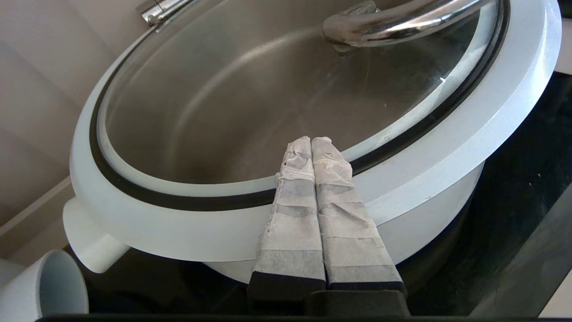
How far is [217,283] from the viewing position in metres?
0.240

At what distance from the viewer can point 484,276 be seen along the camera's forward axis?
185 mm

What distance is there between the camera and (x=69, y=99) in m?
0.337

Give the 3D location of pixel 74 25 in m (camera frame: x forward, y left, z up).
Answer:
(0.309, 0.231, 0.150)

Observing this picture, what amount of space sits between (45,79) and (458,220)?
0.431 metres

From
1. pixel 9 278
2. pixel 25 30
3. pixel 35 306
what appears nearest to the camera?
pixel 35 306

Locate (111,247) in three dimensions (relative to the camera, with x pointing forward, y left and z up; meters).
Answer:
(0.193, 0.119, -0.056)

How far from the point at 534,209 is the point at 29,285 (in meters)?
0.334

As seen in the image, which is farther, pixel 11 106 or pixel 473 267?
pixel 11 106

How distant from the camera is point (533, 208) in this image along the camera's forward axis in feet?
0.649

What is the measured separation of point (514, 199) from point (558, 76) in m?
0.134

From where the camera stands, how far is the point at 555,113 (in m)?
0.230

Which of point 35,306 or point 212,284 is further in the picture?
point 212,284

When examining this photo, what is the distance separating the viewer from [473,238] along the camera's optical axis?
199 millimetres

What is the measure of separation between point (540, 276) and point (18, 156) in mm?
505

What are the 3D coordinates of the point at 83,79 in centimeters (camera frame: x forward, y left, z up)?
(33.7, 24.2, 10.0)

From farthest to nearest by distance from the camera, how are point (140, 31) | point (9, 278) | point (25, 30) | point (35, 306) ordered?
point (140, 31)
point (25, 30)
point (9, 278)
point (35, 306)

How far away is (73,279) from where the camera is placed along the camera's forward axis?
20.9cm

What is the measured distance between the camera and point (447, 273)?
0.193m

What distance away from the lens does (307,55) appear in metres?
0.343

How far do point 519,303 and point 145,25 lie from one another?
1.454 feet

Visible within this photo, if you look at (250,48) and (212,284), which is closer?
(212,284)

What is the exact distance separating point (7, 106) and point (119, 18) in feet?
0.504
